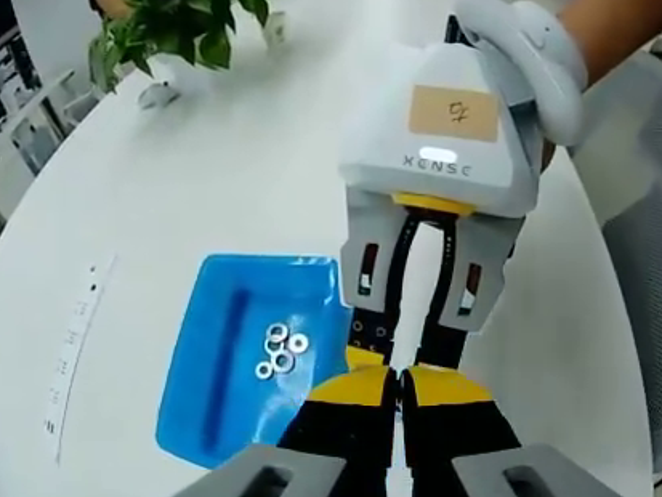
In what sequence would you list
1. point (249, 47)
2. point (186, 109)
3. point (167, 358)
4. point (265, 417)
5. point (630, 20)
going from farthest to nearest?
point (249, 47)
point (186, 109)
point (167, 358)
point (265, 417)
point (630, 20)

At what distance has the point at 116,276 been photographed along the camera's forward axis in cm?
36.6

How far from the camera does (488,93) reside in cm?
8.0

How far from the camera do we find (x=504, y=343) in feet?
0.760

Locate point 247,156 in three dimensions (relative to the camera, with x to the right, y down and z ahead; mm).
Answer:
(-117, -122, 443)

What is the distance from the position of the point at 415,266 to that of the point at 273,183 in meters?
0.202

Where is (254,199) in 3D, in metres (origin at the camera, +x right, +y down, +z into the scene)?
(-0.091, -0.055, 0.387)

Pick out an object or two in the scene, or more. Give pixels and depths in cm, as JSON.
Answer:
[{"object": "blue container", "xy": [223, 372], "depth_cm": 26.8}]

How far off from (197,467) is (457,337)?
0.777ft

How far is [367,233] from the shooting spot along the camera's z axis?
16.2 cm

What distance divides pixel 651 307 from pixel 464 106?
12.57 inches

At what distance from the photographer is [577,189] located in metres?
0.294

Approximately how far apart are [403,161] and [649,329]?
32.4cm

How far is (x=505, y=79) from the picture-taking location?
0.081 meters

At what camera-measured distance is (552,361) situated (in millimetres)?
211

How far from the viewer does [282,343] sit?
272 mm

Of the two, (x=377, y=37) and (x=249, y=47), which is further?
(x=249, y=47)

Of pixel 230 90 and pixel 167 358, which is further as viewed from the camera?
pixel 230 90
